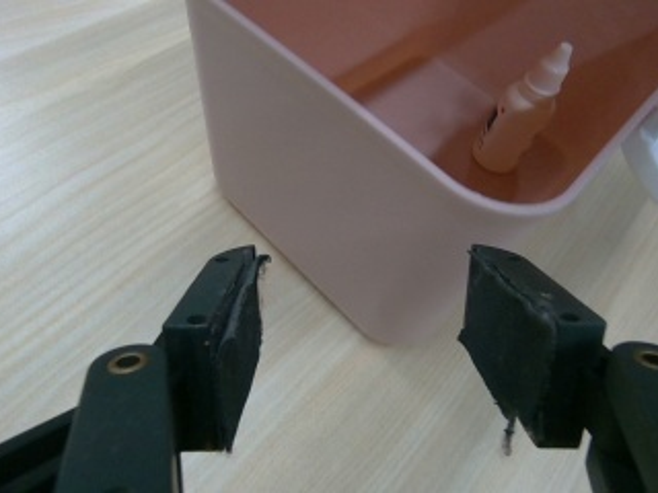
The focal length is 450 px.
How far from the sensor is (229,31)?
145mm

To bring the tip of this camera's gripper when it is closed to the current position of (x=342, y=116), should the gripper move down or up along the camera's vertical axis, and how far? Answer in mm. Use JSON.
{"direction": "up", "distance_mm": 46}

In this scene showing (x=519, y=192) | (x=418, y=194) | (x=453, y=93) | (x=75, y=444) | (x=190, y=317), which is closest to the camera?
(x=75, y=444)

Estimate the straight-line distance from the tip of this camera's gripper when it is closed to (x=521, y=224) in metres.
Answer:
0.043

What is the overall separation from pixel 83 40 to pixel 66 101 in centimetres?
6.1

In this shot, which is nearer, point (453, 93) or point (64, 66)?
point (64, 66)

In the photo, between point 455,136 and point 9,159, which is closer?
point 9,159

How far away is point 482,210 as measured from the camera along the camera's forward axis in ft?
0.387

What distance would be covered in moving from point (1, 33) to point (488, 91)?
343 millimetres

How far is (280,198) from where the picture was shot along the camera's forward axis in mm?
198

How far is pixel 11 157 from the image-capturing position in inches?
9.89

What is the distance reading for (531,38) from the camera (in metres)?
0.286

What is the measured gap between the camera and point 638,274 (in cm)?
26.9

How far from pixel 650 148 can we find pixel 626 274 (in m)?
0.139

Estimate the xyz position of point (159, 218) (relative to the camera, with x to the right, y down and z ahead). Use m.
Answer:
(-0.093, -0.015, 0.244)

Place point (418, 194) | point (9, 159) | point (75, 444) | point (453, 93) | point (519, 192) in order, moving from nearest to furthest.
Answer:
point (75, 444) < point (418, 194) < point (9, 159) < point (519, 192) < point (453, 93)

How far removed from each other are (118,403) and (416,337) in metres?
0.173

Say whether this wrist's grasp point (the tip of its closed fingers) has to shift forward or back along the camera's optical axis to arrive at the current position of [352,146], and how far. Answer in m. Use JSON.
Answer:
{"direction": "forward", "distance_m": 0.025}

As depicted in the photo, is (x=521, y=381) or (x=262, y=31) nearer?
(x=521, y=381)

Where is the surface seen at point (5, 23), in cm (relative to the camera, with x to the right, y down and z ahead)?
(-22.4, -15.4, 30.6)

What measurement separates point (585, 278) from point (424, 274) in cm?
15.6

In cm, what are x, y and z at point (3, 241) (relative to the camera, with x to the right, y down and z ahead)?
(-16.6, -0.3, 22.5)

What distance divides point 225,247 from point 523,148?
0.194m

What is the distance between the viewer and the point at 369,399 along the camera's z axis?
0.688ft

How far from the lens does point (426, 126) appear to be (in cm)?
30.9

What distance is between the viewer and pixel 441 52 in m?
0.338

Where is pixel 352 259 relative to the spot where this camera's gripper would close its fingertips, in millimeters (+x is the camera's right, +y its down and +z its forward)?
(0, -2, 72)
